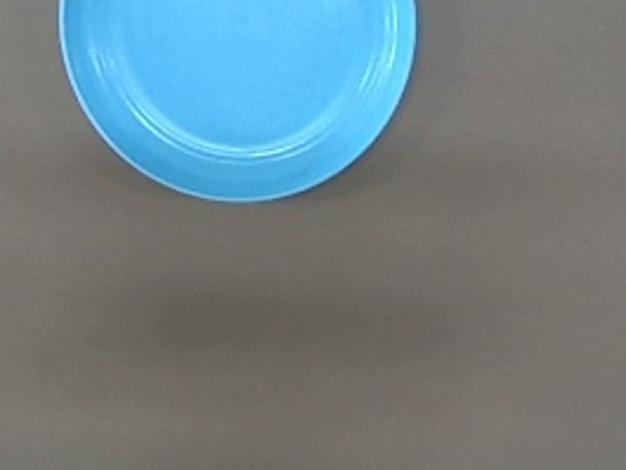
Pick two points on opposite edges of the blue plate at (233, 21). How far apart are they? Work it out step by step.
True size ≈ 19.6 cm
Opposite edges: (60, 21), (414, 21)
Size in pixels = 414 - 60 = 354 px
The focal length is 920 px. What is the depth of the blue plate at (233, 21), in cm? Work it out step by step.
Distance from the camera = focal length × true size / size in pixels = 920 × 19.6 / 354 = 50.9 cm
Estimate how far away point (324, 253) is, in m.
0.565
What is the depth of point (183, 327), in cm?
58.0
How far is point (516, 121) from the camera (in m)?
0.541
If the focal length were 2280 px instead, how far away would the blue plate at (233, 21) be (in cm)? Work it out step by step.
Distance from the camera = focal length × true size / size in pixels = 2280 × 19.6 / 354 = 126.2 cm
